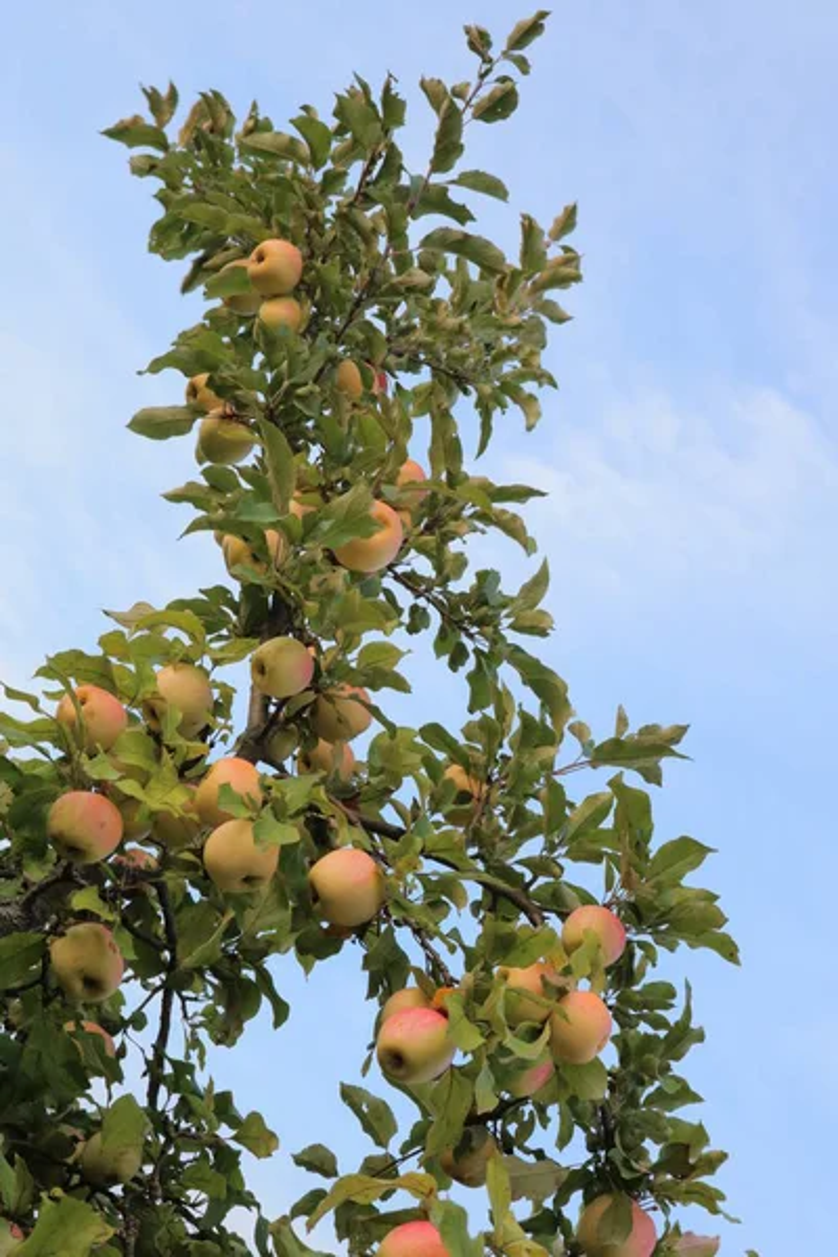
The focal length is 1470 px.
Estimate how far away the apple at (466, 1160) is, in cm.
322.3
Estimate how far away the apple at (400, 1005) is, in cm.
308.0
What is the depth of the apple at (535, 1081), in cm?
293.8
